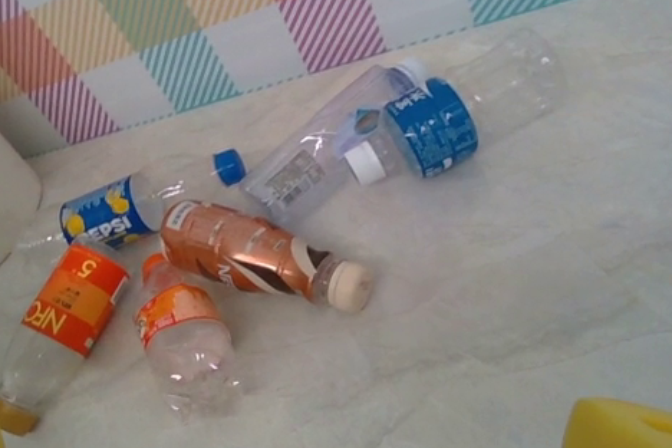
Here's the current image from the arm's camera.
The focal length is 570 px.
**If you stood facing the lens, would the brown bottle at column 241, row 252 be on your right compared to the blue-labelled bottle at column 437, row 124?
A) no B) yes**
B) yes

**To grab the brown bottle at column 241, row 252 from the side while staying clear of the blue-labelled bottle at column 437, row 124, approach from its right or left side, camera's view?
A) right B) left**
B) left

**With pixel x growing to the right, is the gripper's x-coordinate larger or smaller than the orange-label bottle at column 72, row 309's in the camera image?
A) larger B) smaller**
A) larger

